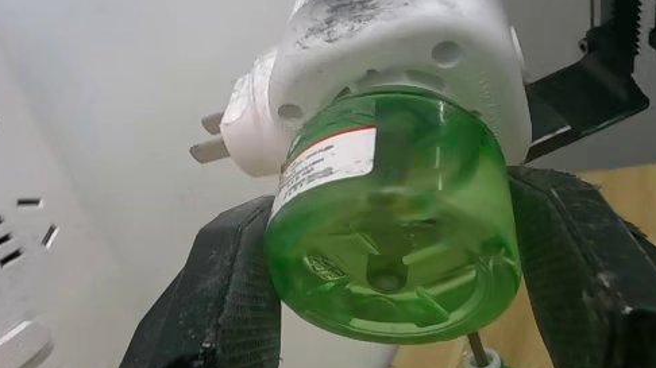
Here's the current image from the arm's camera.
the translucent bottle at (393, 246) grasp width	0.039m
